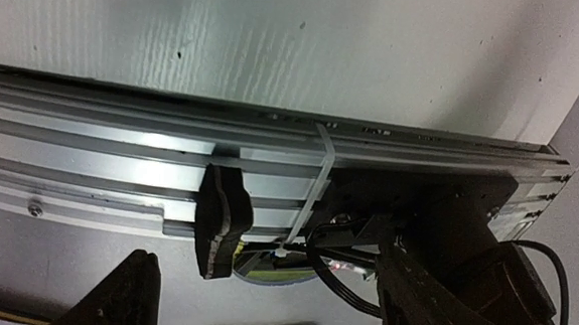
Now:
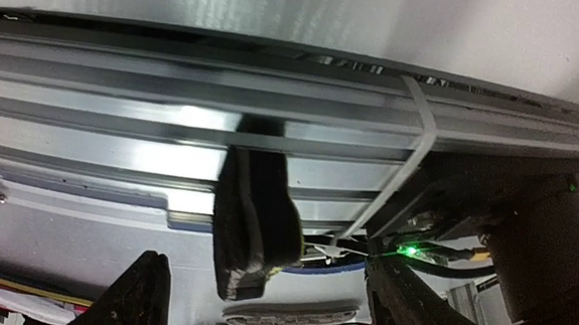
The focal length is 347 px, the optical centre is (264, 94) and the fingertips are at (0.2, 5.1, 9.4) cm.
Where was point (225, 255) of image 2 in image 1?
[209, 225]
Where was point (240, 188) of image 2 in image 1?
[215, 183]
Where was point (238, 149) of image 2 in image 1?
[213, 164]
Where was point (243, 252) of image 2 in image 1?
[218, 217]
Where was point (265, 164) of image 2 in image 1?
[229, 173]
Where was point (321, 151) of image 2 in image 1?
[263, 168]
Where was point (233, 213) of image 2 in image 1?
[212, 200]
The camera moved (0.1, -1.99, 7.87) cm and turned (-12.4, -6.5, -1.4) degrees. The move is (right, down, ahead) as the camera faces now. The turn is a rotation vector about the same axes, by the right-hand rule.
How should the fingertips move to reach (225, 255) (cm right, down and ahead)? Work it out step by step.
Same point in image 1: (209, 225)
Lens distortion: noticeable, but triangulation still works here
Corrected for the turn = (209, 225) rotated by (12.4, 6.5, 1.4) degrees = (249, 143)
Shift in y = 143 - 255 = -112 px
Pixels from centre = 143 - 94 = 49 px
Depth = (focal length * move down - pixels from centre * move ahead) / shift = (347 * (-1.99) - 49 * 7.87) / (-112) = (-690.53 - 385.63) / (-112) = -1076.16 / (-112) = 9.6 cm
Right of the camera: about -1.2 cm
Down from the camera: about 4.8 cm
Offset = (right, down, depth) - fingertips = (-1.2, 4.8, 9.6) - (0.2, 5.1, 9.4) = (-1.4, -0.3, 0.2) cm
Between the fingers? yes
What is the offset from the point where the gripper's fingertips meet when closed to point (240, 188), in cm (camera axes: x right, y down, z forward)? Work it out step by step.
Same point in image 1: (215, 183)
Lens distortion: small
Corrected for the turn = (215, 183) rotated by (12.4, 6.5, 1.4) degrees = (255, 105)
Shift in y = 105 - 188 = -83 px
Pixels from centre = 105 - 94 = 11 px
Depth = (focal length * move down - pixels from centre * move ahead) / shift = (347 * (-1.99) - 11 * 7.87) / (-83) = (-690.53 - 86.57) / (-83) = -777.1 / (-83) = 9.4 cm
Right of the camera = (x - centre x) * depth / focal length = (240 - 264) * 9.4 / 347 = -0.7 cm
Down from the camera = (y - centre y) * depth / focal length = (188 - 94) * 9.4 / 347 = 2.5 cm
Offset = (right, down, depth) - fingertips = (-0.7, 2.5, 9.4) - (0.2, 5.1, 9.4) = (-0.9, -2.6, 0.0) cm
Between the fingers? no
